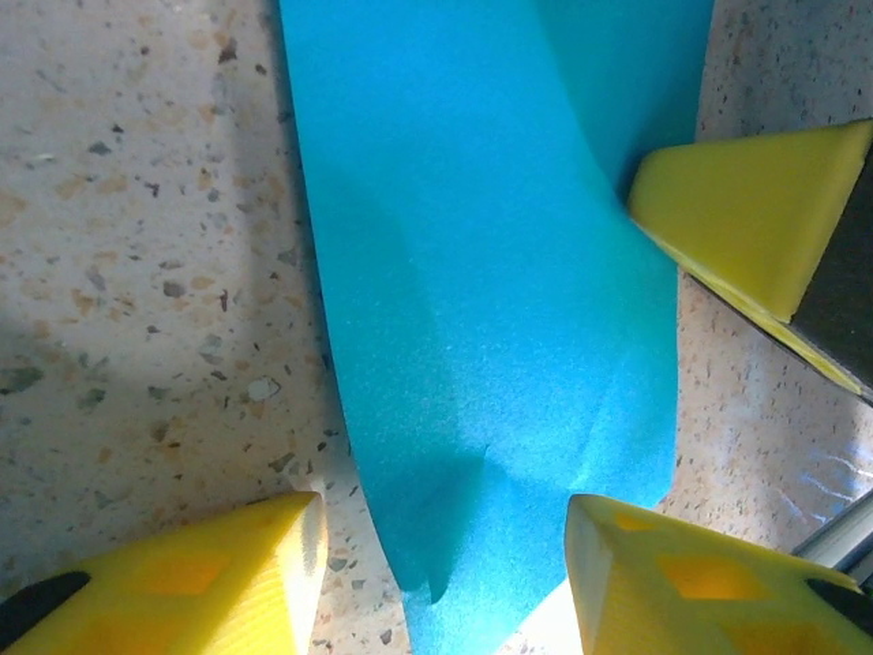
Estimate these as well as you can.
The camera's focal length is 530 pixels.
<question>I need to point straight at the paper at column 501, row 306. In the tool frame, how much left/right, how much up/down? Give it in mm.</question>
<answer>11 millimeters right, 29 millimeters up</answer>
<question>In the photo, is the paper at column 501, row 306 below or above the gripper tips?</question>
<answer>above</answer>
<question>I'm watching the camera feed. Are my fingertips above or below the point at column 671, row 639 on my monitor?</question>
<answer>above</answer>
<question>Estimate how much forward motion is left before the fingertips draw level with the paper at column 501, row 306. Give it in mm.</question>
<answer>27 millimeters</answer>
